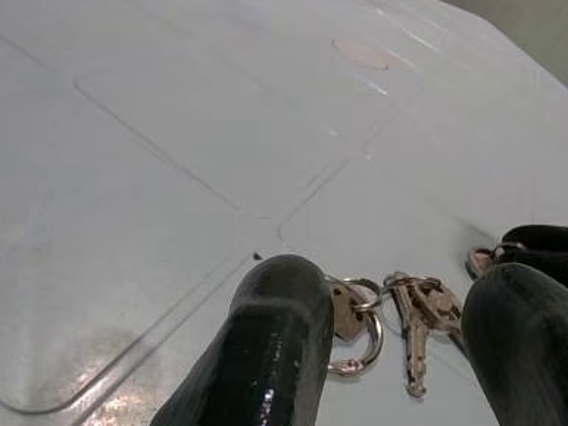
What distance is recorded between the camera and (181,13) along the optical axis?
397 millimetres

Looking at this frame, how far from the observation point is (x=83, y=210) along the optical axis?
0.657ft

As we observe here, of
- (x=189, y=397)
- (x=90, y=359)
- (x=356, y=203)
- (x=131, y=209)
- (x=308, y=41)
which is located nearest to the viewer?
(x=189, y=397)

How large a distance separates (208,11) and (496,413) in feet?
1.262

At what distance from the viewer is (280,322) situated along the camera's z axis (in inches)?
3.00

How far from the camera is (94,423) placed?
0.458 feet

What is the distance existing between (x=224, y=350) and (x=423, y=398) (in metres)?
0.124

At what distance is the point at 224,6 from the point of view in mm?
447

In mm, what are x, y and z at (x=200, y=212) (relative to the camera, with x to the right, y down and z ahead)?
(-29, 0, 223)

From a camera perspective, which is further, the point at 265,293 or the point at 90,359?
the point at 90,359

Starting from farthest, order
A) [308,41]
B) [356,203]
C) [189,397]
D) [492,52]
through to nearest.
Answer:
[492,52] → [308,41] → [356,203] → [189,397]

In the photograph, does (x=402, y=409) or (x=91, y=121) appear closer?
(x=402, y=409)

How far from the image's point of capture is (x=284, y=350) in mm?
72

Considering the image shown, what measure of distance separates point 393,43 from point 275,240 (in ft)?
1.300

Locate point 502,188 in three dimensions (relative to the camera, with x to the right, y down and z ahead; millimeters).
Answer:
(137, -16, 358)

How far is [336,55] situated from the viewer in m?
0.455

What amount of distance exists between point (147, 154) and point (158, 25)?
151 millimetres

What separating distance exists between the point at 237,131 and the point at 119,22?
0.111 meters

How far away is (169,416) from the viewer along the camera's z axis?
0.067m

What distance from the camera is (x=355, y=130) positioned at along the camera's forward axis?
1.127 feet

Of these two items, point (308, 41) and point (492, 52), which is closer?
point (308, 41)

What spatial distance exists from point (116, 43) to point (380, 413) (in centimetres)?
23.7

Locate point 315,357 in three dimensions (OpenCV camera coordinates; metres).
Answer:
(0.005, 0.020, 0.082)
